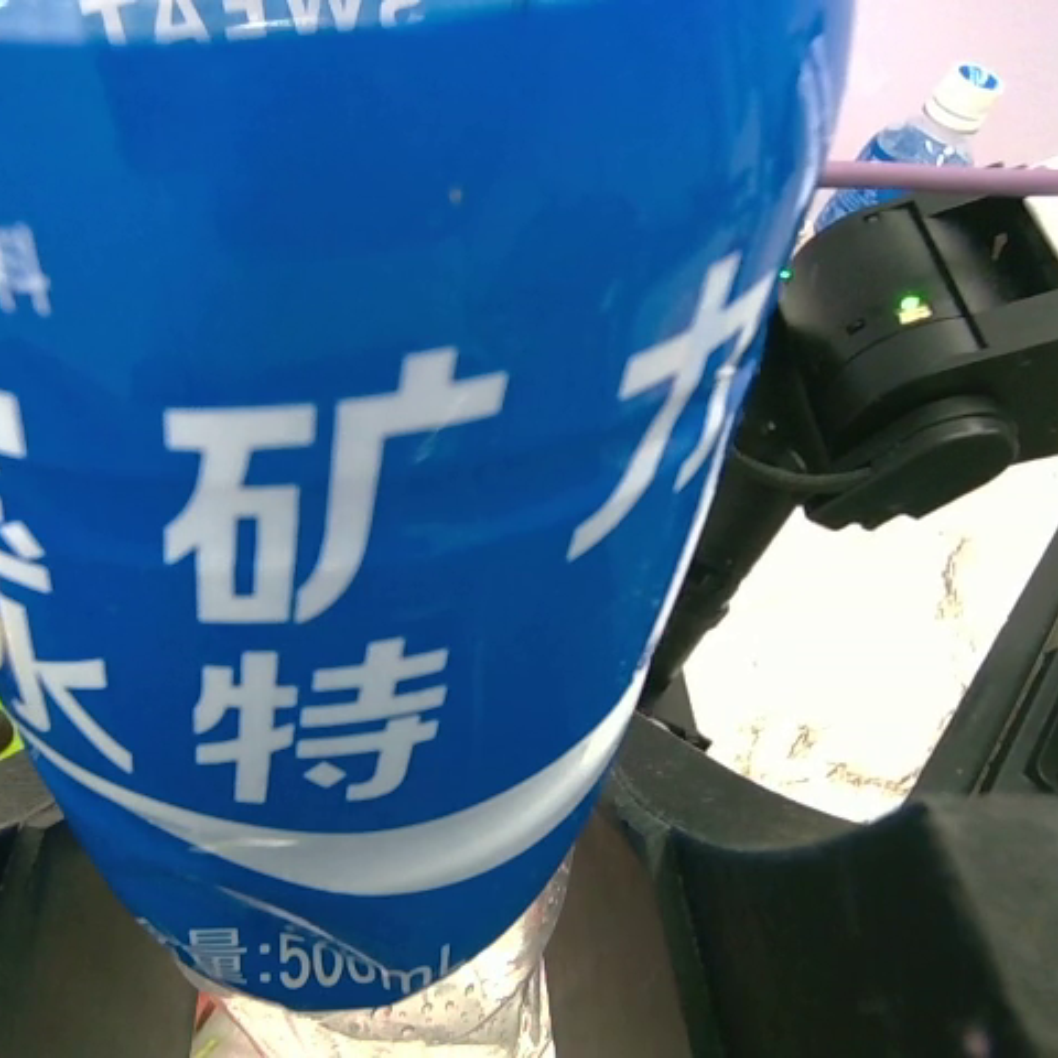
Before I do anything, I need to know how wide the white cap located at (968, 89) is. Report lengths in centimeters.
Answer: 3.2 cm
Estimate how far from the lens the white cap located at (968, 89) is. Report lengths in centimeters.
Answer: 47.0 cm
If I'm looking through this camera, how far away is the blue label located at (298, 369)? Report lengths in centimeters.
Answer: 4.6 cm
